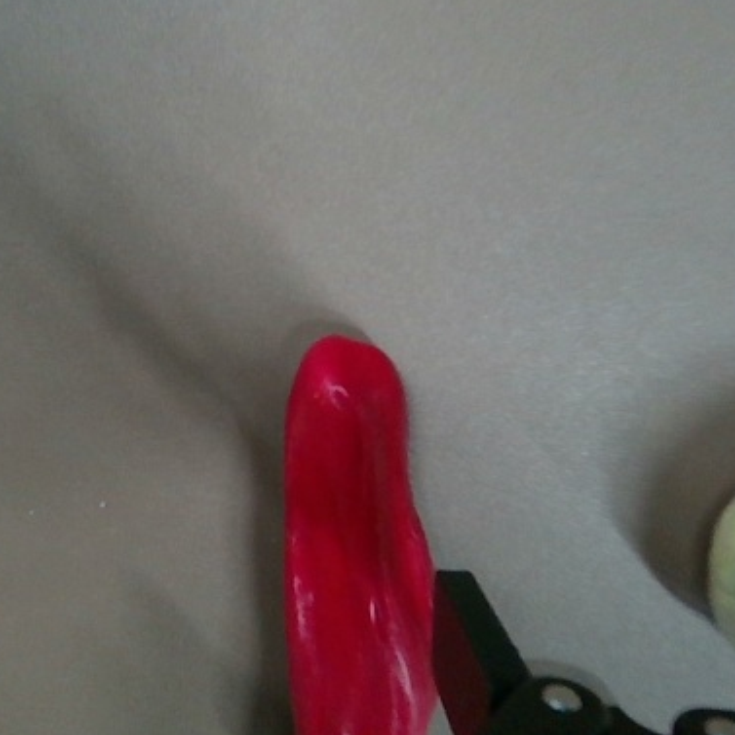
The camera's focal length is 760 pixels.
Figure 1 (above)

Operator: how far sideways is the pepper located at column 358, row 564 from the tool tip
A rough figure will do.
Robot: Right: 3 cm.
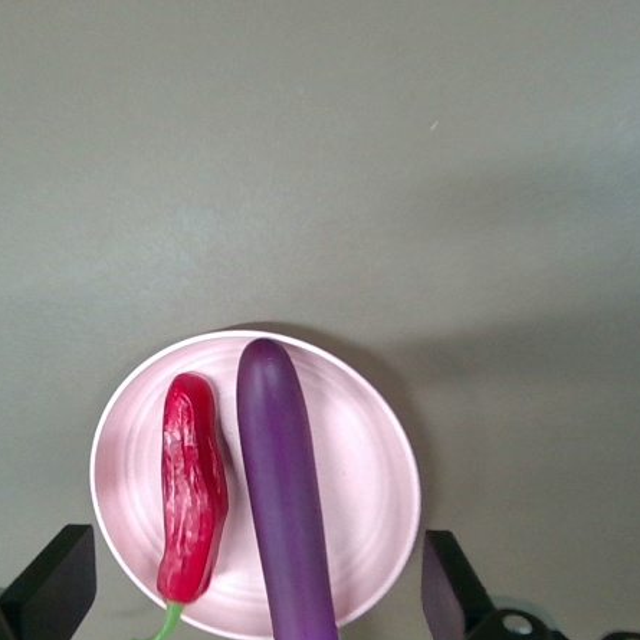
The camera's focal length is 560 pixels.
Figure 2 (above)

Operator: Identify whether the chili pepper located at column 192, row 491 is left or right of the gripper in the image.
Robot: Left.
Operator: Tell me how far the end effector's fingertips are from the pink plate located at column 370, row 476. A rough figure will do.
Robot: 18 cm.
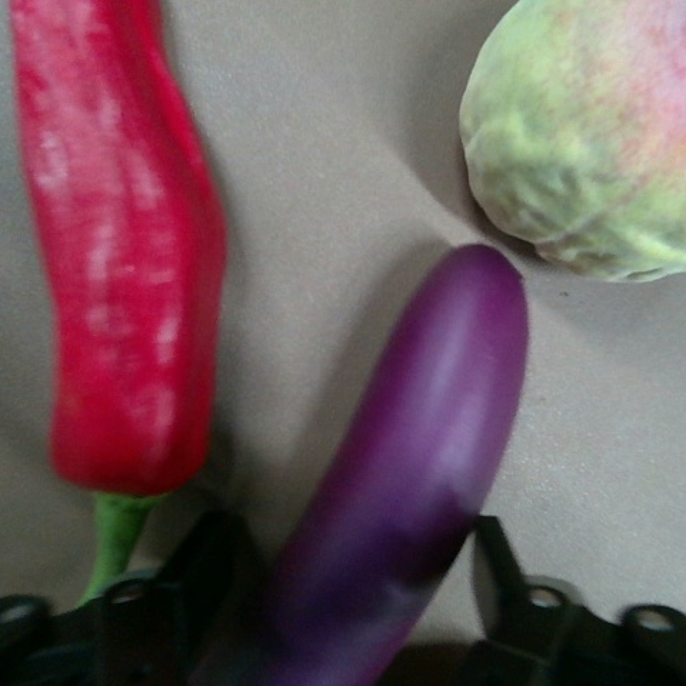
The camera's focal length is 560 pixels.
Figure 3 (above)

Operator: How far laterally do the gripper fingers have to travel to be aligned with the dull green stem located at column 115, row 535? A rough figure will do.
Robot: Left: 5 cm.
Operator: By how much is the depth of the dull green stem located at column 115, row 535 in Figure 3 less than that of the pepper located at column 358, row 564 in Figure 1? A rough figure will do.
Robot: 5 cm.
